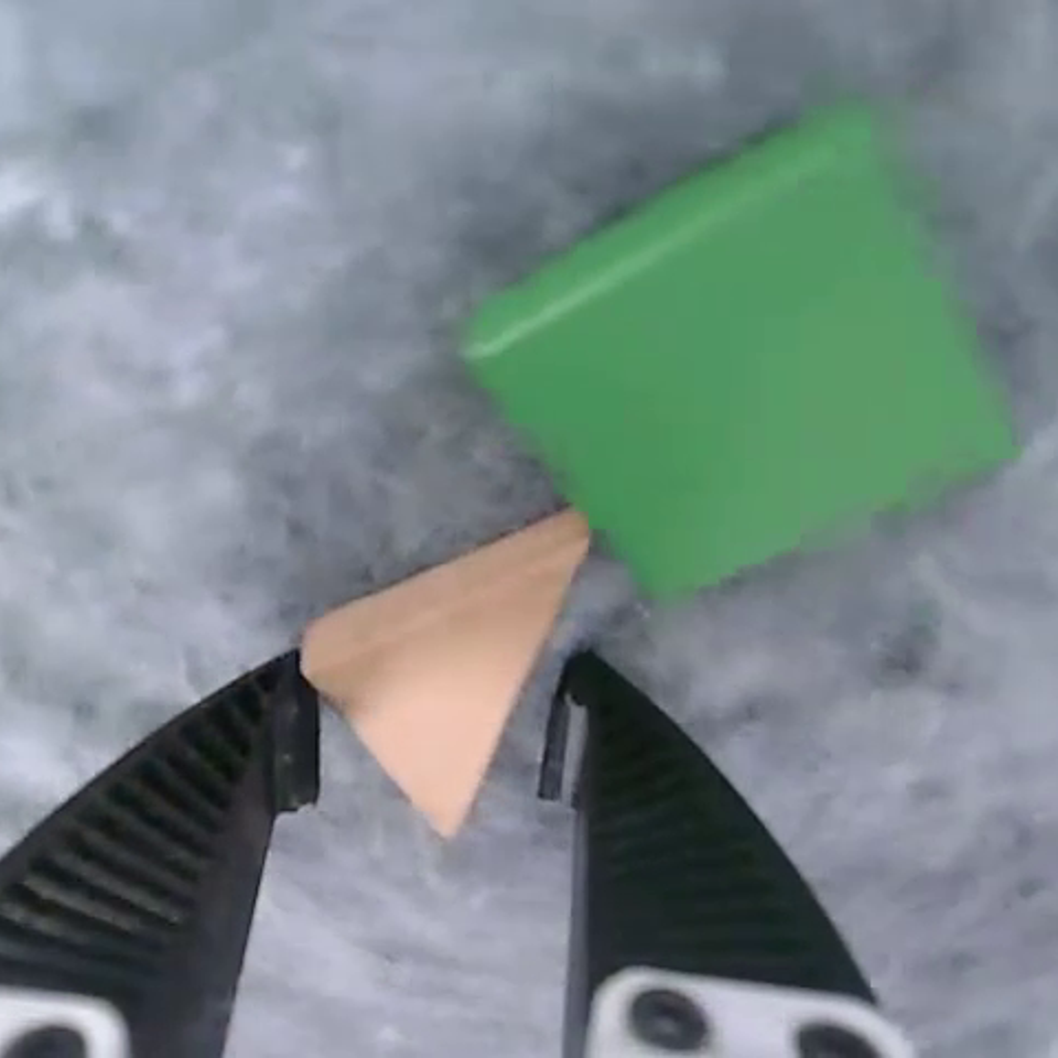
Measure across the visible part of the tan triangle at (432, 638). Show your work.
Actual size: about 2.1 cm
Endpoints: (353, 602), (525, 681)
Size in the image = sqrt((525 - 353)^2 + (681 - 602)^2) = 189 px
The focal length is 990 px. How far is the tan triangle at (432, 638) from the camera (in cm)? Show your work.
Depth = focal length * actual size / size in the image = 990 * 2.1 / 189 = 11.0 cm
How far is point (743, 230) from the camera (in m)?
0.080
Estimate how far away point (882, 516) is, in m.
0.104
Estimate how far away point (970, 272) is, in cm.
8.9
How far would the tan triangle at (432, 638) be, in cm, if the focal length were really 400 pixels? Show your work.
Depth = focal length * actual size / size in the image = 400 * 2.1 / 189 = 4.4 cm
